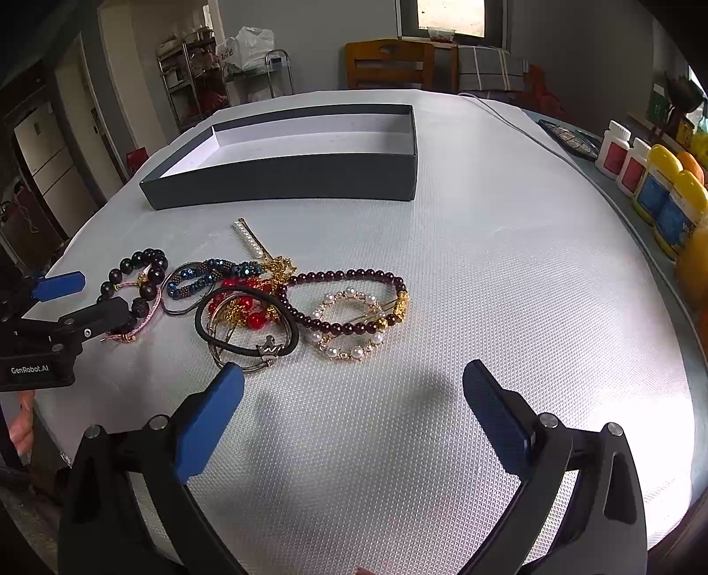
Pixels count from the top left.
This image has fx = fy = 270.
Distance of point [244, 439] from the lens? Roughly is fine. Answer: Measured from the camera, point [244, 439] is 0.11 m away.
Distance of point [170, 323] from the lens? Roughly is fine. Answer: Measured from the camera, point [170, 323] is 0.15 m away.
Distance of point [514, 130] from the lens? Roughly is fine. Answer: Measured from the camera, point [514, 130] is 0.34 m away.
